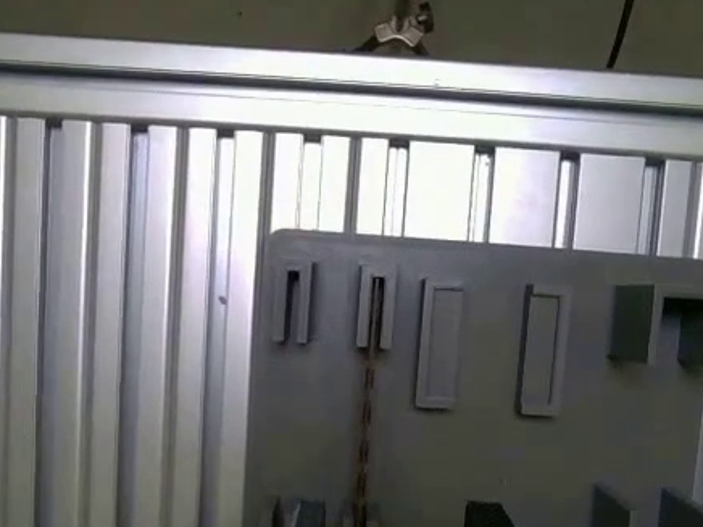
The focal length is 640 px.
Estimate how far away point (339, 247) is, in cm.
28.3
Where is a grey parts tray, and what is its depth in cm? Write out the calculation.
Location: (544, 371)
Edges: (249, 451), (691, 481)
Size in the image = √((691 − 249)² + (481 − 451)²) = 443 px
Real size ≈ 20.6 cm
Distance from the camera = focal length × real size ÷ size in the image = 640 × 20.6 ÷ 443 = 29.8 cm
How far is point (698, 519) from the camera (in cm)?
26.7
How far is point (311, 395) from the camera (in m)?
0.291
